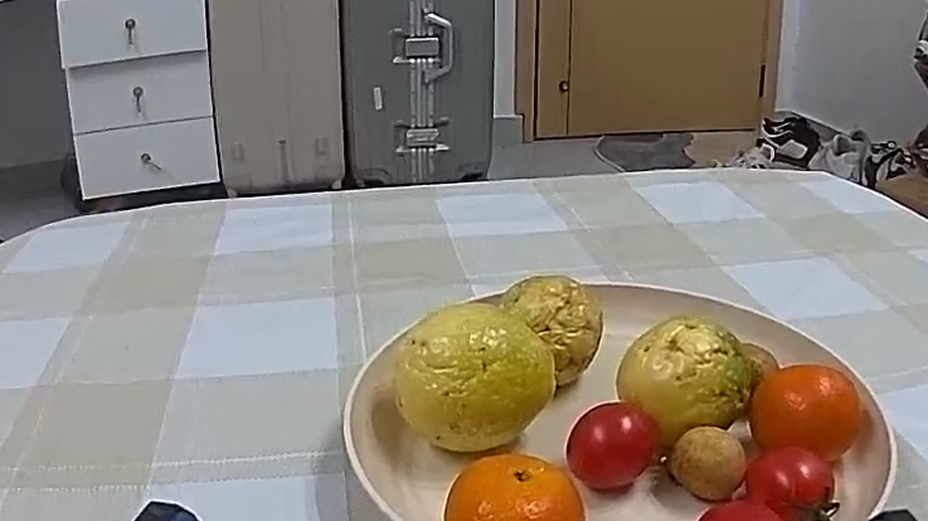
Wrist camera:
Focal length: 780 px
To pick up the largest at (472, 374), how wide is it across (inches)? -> Around 3 in.
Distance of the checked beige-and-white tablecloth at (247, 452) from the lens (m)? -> Around 0.36 m.
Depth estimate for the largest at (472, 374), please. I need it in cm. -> Around 33 cm.
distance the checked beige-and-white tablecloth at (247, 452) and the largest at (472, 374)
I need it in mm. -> Around 127 mm.
